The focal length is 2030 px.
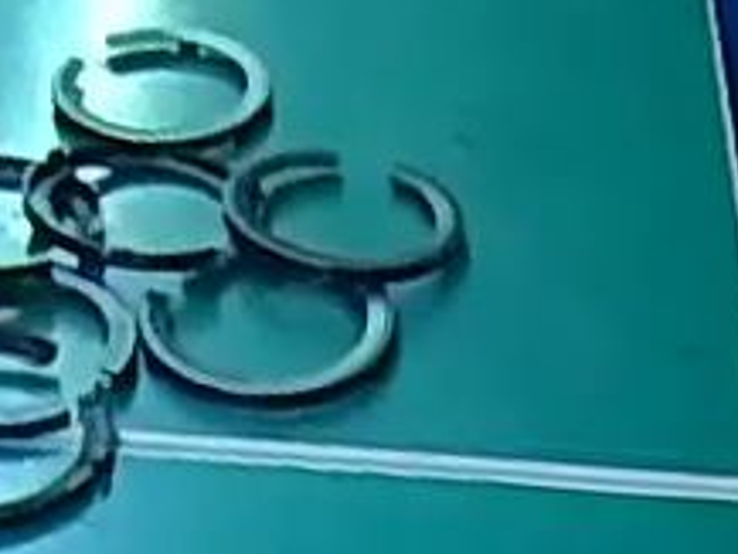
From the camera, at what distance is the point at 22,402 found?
385 millimetres

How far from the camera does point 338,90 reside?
0.472 m

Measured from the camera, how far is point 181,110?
46.4cm

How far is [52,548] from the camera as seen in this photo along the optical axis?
35.8cm

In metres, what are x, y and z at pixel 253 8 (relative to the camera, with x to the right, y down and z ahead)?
(-0.028, -0.065, 0.496)

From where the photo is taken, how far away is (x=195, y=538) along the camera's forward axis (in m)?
0.362

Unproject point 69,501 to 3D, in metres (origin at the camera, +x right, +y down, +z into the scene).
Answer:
(-0.055, 0.041, 0.369)

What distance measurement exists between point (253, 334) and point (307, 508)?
0.060m

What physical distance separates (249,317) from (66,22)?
11.1 cm

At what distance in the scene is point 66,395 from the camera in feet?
1.261

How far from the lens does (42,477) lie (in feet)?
1.219

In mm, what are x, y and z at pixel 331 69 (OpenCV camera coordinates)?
(-9, -49, 480)

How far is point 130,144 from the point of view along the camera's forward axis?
451 mm

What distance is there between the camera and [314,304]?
0.423 meters
